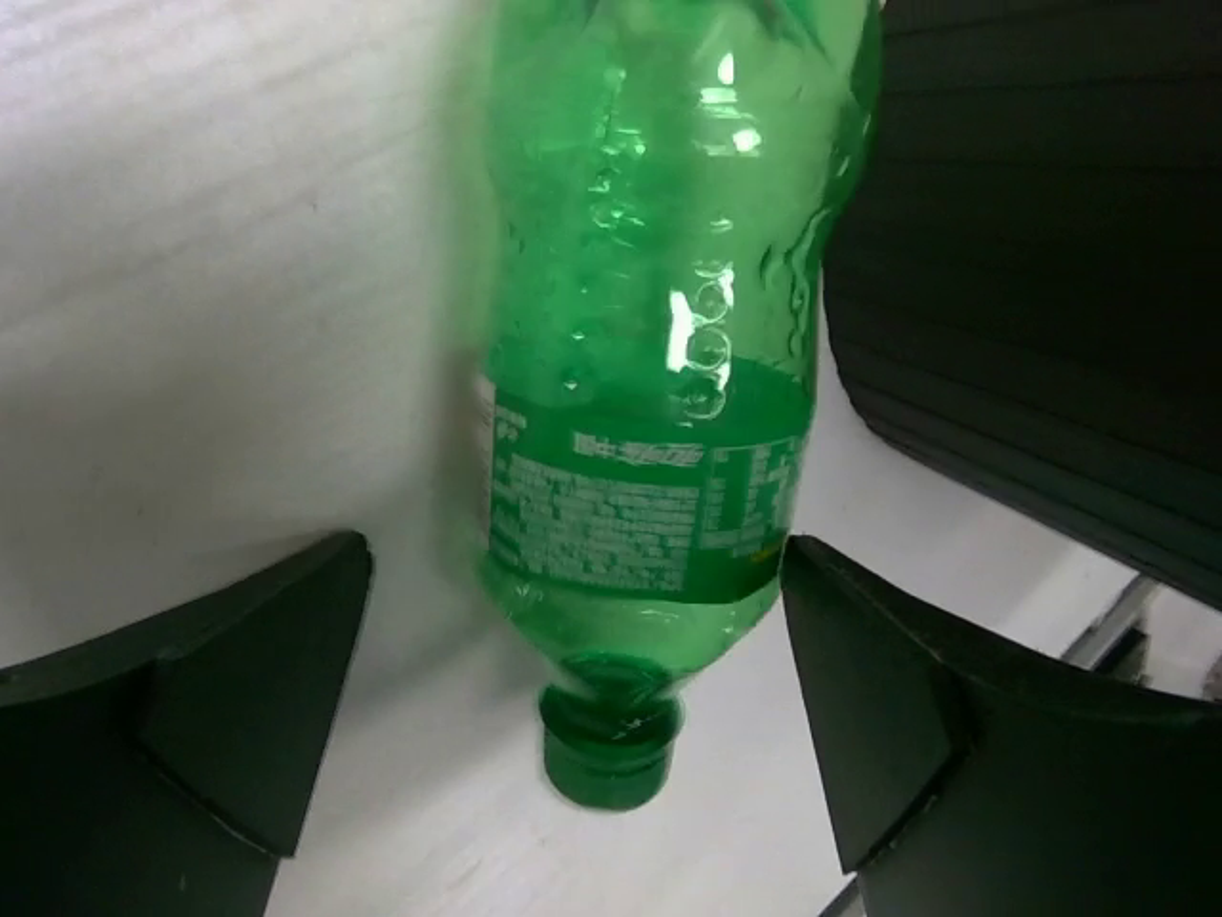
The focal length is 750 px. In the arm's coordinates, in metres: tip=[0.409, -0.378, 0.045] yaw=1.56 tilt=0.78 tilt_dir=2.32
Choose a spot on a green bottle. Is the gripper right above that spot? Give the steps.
Green bottle: pixel (676, 142)
Where the gripper would land: (569, 550)
Offset right in the image ≈ 0.001 m
Offset up in the image ≈ 0.074 m
Image right, in the arm's axes = (cos(yaw), sin(yaw)) = (cos(1.56), sin(1.56)) = (0.011, 1.000)
Image up, in the arm's axes = (-sin(yaw), cos(yaw)) = (-1.000, 0.011)
Move = offset right · image right + offset up · image up = 0.001 · (0.011, 1.000) + 0.074 · (-1.000, 0.011) = (-0.074, 0.002) m
Target = tip + move = (0.409, -0.378) + (-0.074, 0.002) = (0.335, -0.376) m
Length of the move = √((-0.074)² + 0.002²) = 0.074 m
Lined up (within 0.02 m)? 0.074 ≥ 0.02, so no
